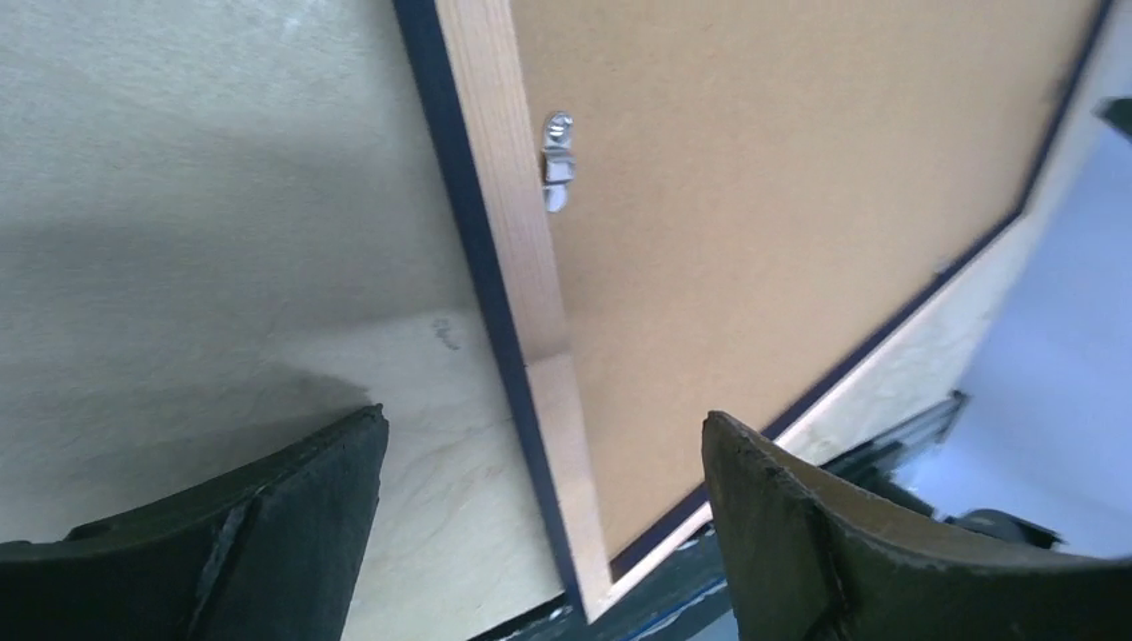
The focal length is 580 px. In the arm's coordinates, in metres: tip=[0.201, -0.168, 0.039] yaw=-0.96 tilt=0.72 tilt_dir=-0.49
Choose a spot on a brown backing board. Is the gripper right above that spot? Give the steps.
Brown backing board: pixel (808, 134)
Going straight down, the gripper lands at: (488, 370)
Error right in the image ≈ 0.145 m
Error up in the image ≈ 0.050 m
Image right, in the arm's axes = (cos(yaw), sin(yaw)) = (cos(-0.96), sin(-0.96)) = (0.574, -0.819)
Image up, in the arm's axes = (-sin(yaw), cos(yaw)) = (0.819, 0.574)
Move = error right × image right + error up × image up = 0.145 × (0.574, -0.819) + 0.050 × (0.819, 0.574) = (0.124, -0.090) m
Goal = tip + move = (0.201, -0.168) + (0.124, -0.090) = (0.325, -0.258) m
Distance to move = √(0.124² + (-0.090)²) = 0.153 m
Lined up (within 0.02 m)? 0.153 ≥ 0.02, so no
